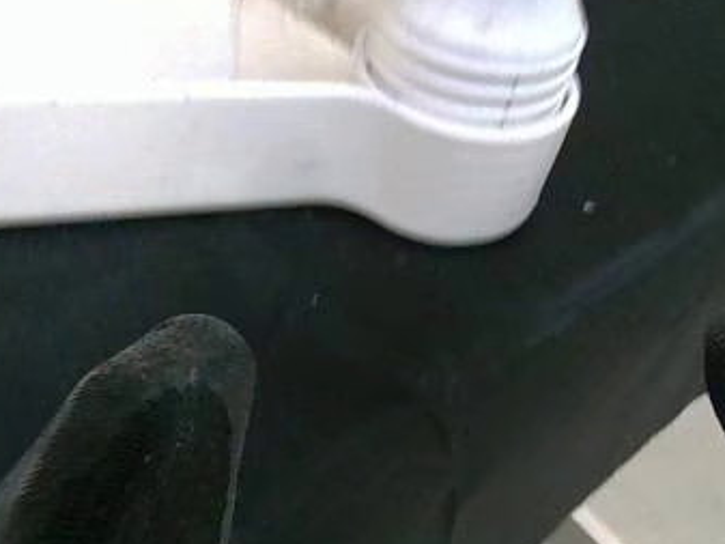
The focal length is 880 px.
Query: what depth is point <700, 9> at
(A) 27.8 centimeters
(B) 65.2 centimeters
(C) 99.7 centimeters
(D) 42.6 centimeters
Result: (D)
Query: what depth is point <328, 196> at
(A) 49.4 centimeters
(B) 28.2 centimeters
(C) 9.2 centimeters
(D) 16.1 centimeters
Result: (B)
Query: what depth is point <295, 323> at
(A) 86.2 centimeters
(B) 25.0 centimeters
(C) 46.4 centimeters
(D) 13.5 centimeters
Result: (B)
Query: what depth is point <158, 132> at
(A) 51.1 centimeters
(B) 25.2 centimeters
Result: (B)
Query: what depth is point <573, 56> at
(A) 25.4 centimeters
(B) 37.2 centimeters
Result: (A)
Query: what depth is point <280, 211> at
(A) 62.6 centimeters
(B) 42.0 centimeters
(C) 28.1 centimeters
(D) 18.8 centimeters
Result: (C)
